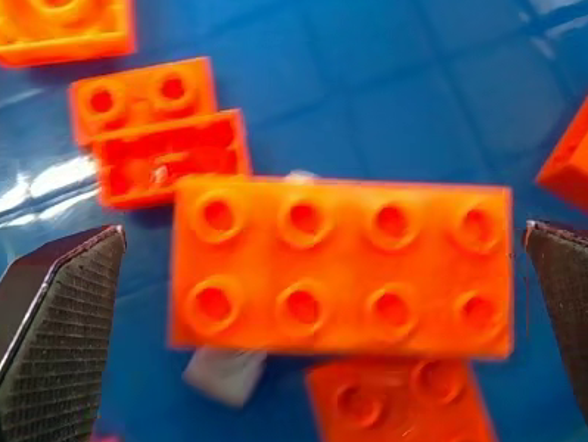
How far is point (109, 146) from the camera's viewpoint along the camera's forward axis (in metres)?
0.122

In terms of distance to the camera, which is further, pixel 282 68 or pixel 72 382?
pixel 282 68

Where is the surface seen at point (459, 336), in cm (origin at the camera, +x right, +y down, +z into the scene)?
(2.9, 2.0, 10.6)

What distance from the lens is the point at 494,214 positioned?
0.357 ft

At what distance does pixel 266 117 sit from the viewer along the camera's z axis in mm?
137

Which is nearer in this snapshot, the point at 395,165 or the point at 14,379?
the point at 14,379

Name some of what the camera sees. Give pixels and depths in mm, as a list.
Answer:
- batteries [224,369]: 113 mm
- long brick [339,267]: 104 mm

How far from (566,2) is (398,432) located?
0.357 feet

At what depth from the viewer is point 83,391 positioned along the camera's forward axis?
0.078 meters

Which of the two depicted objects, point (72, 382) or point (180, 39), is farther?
point (180, 39)

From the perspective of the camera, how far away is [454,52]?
0.467ft

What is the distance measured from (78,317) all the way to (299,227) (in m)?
0.043

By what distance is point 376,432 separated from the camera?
111 millimetres

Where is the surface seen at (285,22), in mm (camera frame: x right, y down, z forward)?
(-2, -49, 142)

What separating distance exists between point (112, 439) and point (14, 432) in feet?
0.212

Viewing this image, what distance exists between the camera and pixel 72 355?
7.6 centimetres

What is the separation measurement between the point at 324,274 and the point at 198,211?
0.082ft

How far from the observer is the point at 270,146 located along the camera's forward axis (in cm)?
13.6
